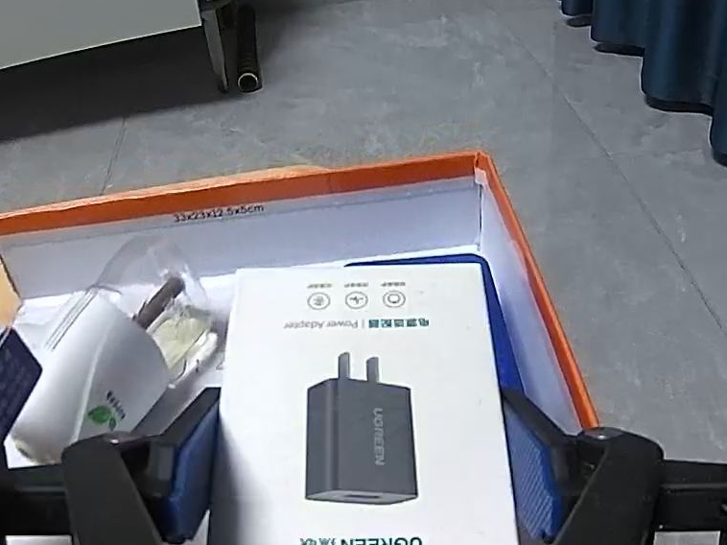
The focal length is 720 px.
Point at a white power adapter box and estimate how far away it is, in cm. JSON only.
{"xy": [360, 466], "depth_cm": 11.3}
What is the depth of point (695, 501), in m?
0.082
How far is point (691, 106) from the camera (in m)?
1.107
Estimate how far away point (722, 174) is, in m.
0.955
